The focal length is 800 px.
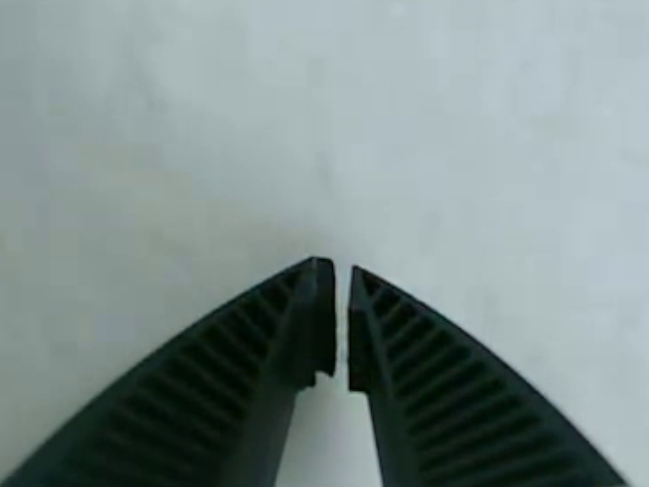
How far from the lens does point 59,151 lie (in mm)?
139

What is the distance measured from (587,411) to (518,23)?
67mm

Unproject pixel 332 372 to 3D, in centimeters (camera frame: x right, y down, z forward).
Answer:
(0.1, 2.1, 13.1)

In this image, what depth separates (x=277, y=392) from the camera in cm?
10.8

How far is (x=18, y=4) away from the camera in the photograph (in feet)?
0.457

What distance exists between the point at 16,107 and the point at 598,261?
0.336ft

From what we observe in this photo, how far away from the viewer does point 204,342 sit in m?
0.110

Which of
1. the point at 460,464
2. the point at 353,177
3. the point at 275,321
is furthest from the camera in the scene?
the point at 353,177

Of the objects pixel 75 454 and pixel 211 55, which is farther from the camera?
pixel 211 55

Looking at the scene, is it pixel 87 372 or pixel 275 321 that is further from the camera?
pixel 87 372

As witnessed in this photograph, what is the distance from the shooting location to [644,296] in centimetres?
13.3

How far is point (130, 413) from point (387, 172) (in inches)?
2.34

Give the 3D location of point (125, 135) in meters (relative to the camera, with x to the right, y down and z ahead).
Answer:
(-0.034, -0.019, 0.138)

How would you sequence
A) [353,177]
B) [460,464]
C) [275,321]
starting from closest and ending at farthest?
[460,464] < [275,321] < [353,177]

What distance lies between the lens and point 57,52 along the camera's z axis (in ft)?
0.456

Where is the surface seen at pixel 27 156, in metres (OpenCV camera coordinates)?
(-0.050, -0.015, 0.139)

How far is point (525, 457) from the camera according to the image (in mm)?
90

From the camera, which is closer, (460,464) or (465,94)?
(460,464)

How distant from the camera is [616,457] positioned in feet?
0.440

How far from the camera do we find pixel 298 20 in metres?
0.137

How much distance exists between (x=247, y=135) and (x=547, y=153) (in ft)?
0.169

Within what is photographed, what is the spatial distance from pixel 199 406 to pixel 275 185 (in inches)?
1.89

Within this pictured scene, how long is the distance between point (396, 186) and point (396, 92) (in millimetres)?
16
